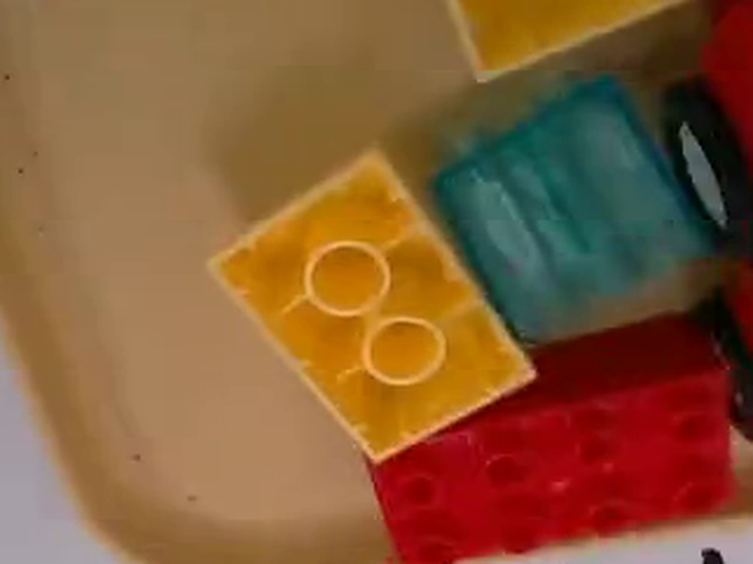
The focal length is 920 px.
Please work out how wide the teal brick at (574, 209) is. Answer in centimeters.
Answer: 3.4 centimeters or so.
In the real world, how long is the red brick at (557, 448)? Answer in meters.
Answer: 0.063 meters.
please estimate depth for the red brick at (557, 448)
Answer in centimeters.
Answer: The depth is 16.2 centimeters.
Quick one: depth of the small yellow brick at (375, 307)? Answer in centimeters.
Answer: Somewhere near 14.7 centimeters.
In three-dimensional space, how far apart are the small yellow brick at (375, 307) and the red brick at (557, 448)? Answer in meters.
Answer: About 0.045 meters, straight-line.
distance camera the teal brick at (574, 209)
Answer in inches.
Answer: 5.7 inches or so.
